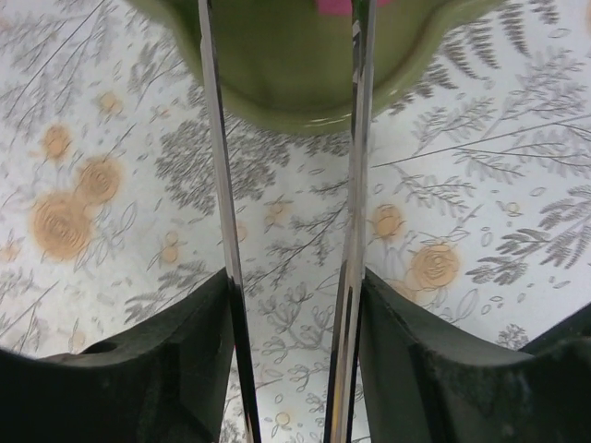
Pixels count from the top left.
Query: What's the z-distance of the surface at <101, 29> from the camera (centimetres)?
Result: It's 25.6 cm away.
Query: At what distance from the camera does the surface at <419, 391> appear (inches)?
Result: 2.6 in, roughly.
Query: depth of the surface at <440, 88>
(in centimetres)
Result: Depth: 23.3 cm.
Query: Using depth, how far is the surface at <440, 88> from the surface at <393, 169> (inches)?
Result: They're about 2.1 in apart.
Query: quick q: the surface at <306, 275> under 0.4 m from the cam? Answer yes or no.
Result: yes
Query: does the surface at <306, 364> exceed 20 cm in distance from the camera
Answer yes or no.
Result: yes
